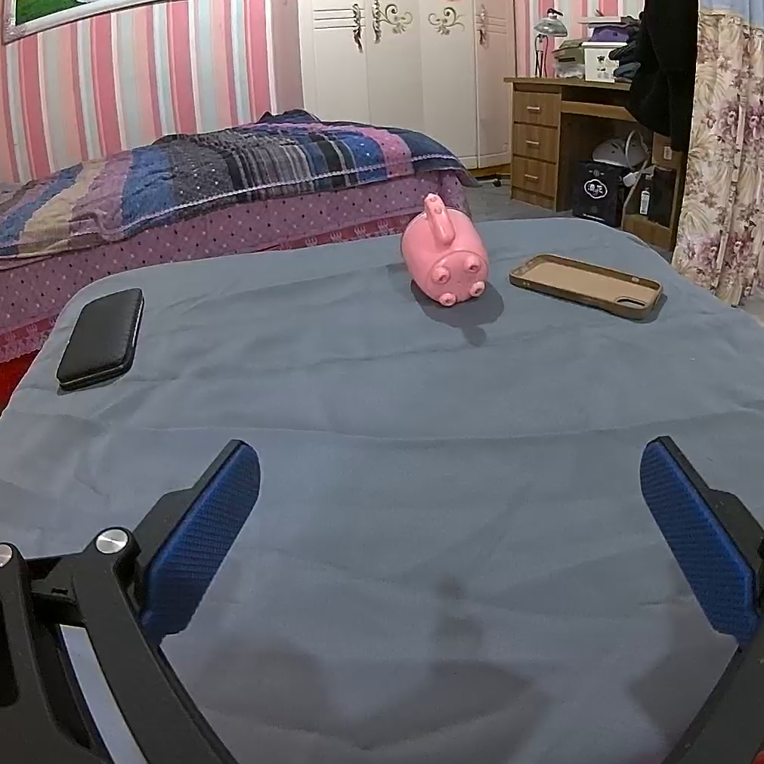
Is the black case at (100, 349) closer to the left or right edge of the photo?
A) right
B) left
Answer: B) left
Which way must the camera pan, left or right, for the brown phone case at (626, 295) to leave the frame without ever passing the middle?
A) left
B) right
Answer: A) left
